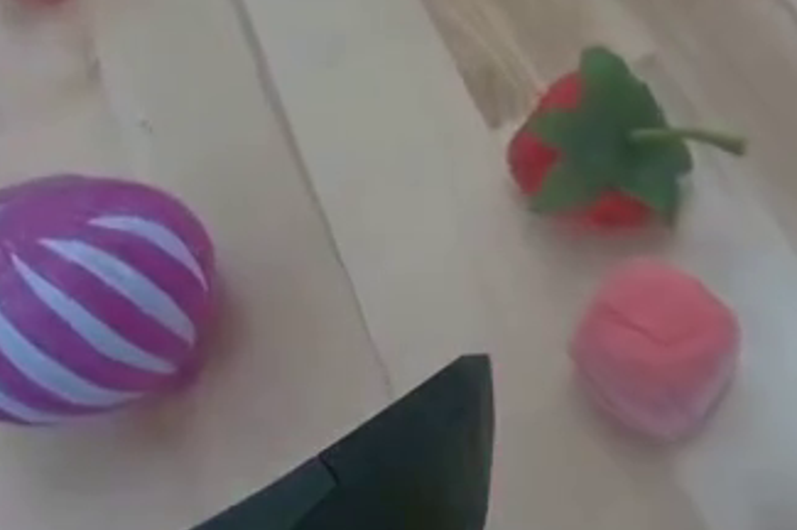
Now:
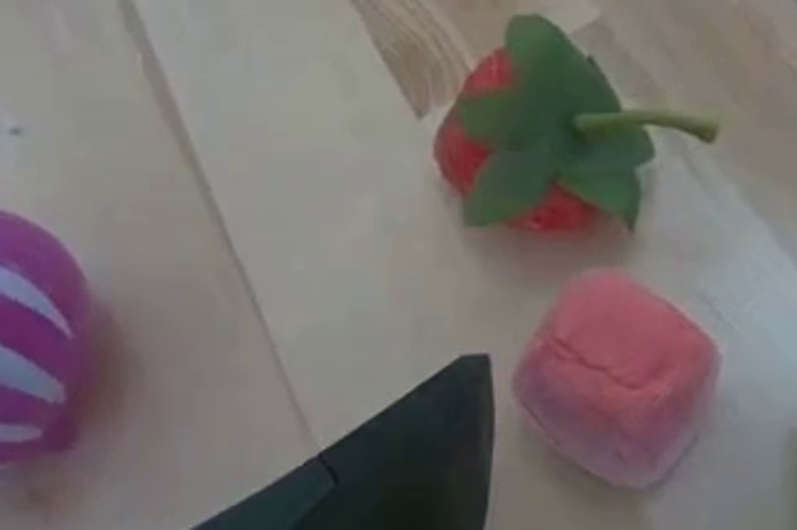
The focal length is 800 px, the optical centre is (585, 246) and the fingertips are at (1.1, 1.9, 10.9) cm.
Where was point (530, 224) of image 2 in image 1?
[588, 219]
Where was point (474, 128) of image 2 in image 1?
[543, 140]
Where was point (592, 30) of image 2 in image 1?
[646, 61]
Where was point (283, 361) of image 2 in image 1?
[370, 322]
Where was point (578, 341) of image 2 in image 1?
[627, 307]
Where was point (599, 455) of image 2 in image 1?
[640, 408]
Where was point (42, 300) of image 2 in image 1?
[188, 256]
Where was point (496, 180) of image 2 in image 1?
[560, 183]
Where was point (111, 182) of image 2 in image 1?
[228, 170]
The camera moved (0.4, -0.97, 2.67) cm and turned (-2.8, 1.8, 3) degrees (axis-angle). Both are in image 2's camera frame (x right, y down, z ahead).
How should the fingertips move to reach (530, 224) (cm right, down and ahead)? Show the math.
In image 1: (588, 219)
Lens distortion: small
Without the rotation = (588, 219) rotated by (2.8, -1.8, -3) degrees = (560, 180)
Parallax in y = 180 - 224 = -44 px
Pixels from centre = 180 - 246 = -66 px
Depth = (focal length × move down - pixels from centre × move ahead) / parallax = (800 × (-0.97) - (-66) × 2.67) / (-44) = (-776 - (-176.22)) / (-44) = -599.78 / (-44) = 13.6 cm
Right of the camera = (x - centre x) × depth / focal length = (530 - 585) × 13.6 / 800 = -0.9 cm
Down from the camera = (y - centre y) × depth / focal length = (224 - 246) × 13.6 / 800 = -0.4 cm
Offset = (right, down, depth) - fingertips = (-0.9, -0.4, 13.6) - (1.1, 1.9, 10.9) = (-2.0, -2.3, 2.7) cm
Would the fingertips close on that exact spot? no
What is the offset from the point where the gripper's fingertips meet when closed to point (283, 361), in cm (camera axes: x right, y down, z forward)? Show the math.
In image 1: (370, 322)
Lens distortion: small
Without the rotation = (370, 322) rotated by (2.8, -1.8, -3) degrees = (347, 295)
Parallax in y = 295 - 361 = -66 px
Pixels from centre = 295 - 246 = 49 px
Depth = (focal length × move down - pixels from centre × move ahead) / parallax = (800 × (-0.97) - 49 × 2.67) / (-66) = (-776 - 130.83) / (-66) = -906.83 / (-66) = 13.7 cm
Right of the camera = (x - centre x) × depth / focal length = (283 - 585) × 13.7 / 800 = -5.2 cm
Down from the camera = (y - centre y) × depth / focal length = (361 - 246) × 13.7 / 800 = 2.0 cm
Offset = (right, down, depth) - fingertips = (-5.2, 2.0, 13.7) - (1.1, 1.9, 10.9) = (-6.3, 0.1, 2.8) cm
Would the fingertips close on that exact spot? no
